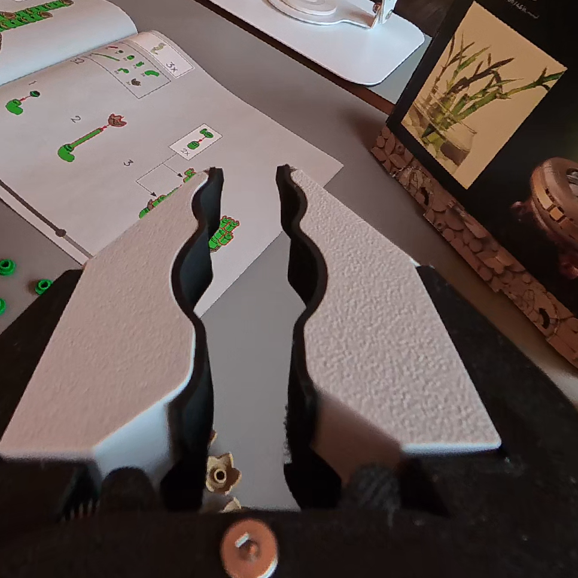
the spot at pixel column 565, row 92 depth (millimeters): 231
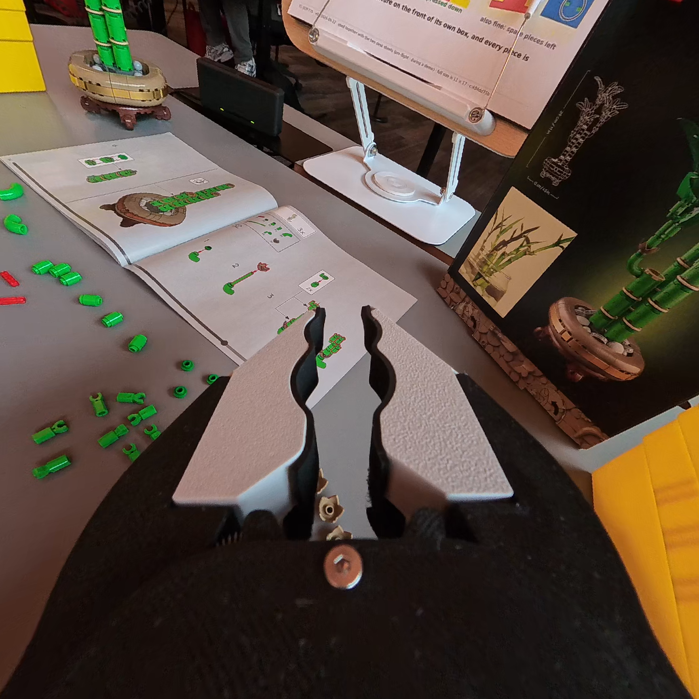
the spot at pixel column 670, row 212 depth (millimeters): 180
